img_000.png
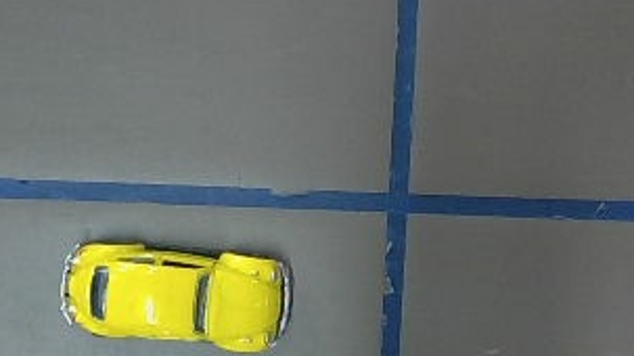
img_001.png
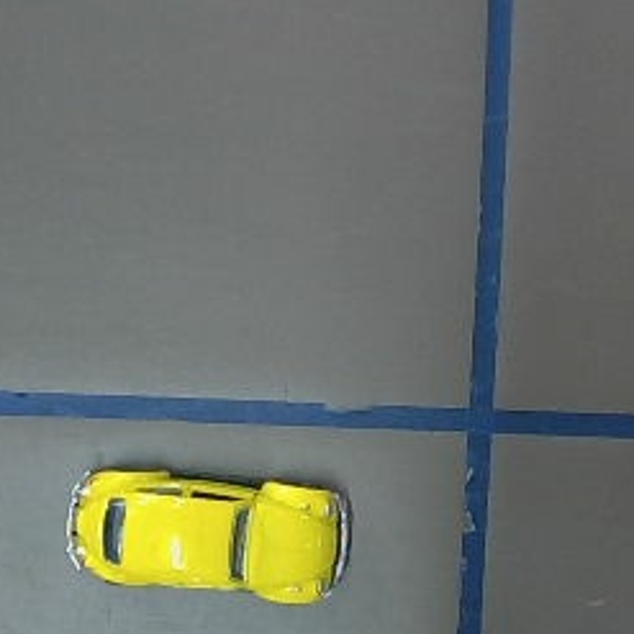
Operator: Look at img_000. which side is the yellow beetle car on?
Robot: Left
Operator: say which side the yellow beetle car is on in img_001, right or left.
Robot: Left
